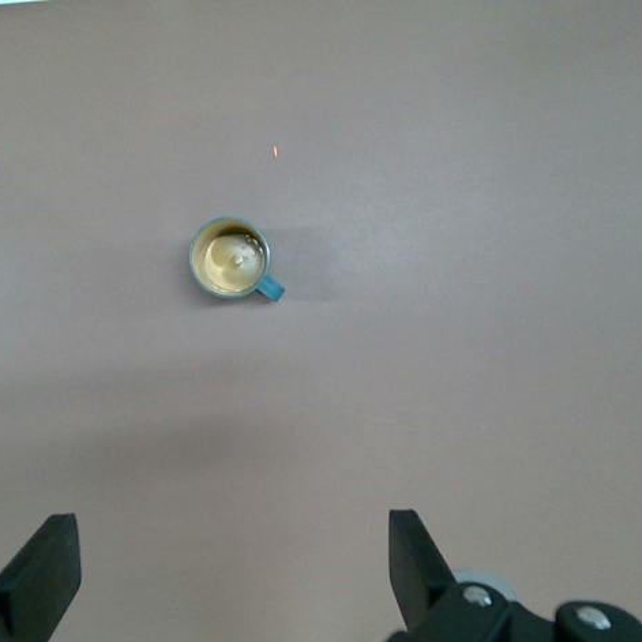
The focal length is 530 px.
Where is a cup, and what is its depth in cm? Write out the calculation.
Position in the image: (231, 258)
Endpoints: (189, 255), (268, 259)
Span in the image = sqrt((268 - 189)^2 + (259 - 255)^2) = 79 px
Real span ≈ 9.1 cm
Distance from the camera = focal length * real span / span in the image = 530 * 9.1 / 79 = 61.1 cm
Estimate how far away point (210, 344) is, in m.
0.638
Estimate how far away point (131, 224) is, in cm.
62.9
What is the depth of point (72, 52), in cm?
61.4
